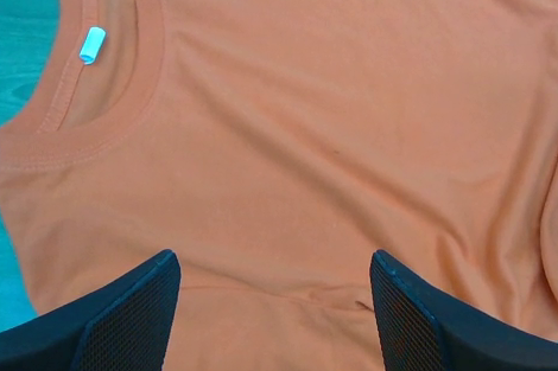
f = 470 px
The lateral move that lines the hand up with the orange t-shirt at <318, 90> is 1 inch right.
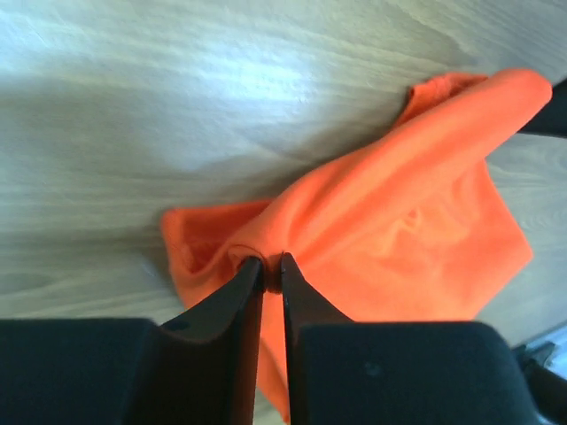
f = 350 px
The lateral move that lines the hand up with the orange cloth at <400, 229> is 3 inches right.
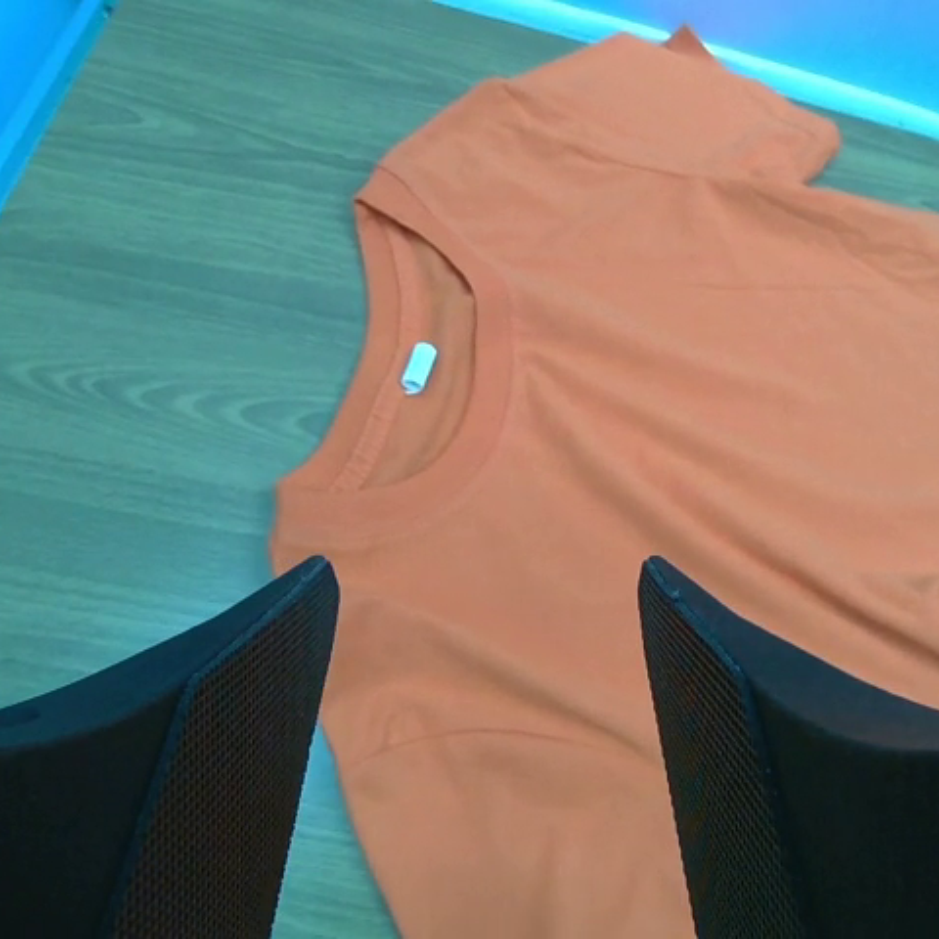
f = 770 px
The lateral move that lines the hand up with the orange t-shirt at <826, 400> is 7 inches right.
